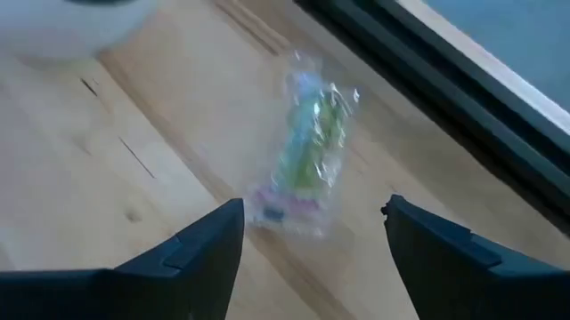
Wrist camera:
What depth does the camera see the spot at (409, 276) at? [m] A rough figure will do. 0.09 metres.
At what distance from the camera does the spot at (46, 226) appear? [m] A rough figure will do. 0.13 metres.
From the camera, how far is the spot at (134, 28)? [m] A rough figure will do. 0.15 metres.
